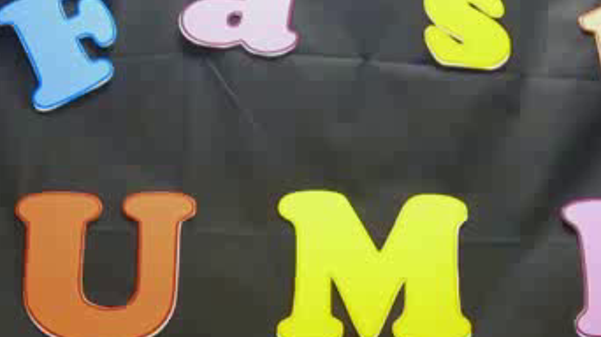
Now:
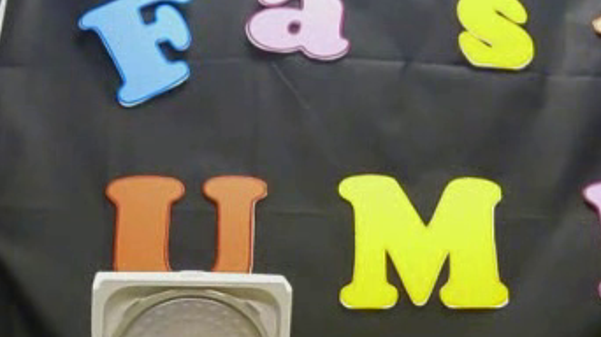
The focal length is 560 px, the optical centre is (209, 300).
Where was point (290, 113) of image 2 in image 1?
[227, 118]
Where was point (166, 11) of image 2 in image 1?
[90, 2]
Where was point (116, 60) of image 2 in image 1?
[33, 59]
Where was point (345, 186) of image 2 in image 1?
[286, 204]
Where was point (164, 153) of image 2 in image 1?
[82, 165]
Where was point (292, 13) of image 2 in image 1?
[233, 3]
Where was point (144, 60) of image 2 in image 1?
[64, 58]
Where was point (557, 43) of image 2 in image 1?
[538, 40]
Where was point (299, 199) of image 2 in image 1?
[233, 218]
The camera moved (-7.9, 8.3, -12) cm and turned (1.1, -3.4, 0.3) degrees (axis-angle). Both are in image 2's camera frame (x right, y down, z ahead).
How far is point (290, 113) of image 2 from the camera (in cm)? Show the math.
In image 1: (227, 118)
Lens distortion: too large to triangulate
Depth ≈ 104.7 cm
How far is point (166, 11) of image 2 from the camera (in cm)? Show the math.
In image 1: (90, 2)
Lens distortion: too large to triangulate
Depth ≈ 107.7 cm
